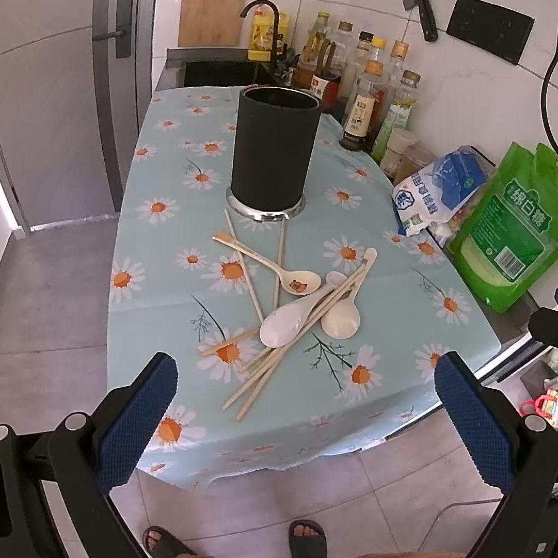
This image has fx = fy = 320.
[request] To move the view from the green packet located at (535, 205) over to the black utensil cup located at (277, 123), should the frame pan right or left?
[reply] left
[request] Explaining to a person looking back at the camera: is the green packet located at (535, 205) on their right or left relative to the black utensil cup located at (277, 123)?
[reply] left
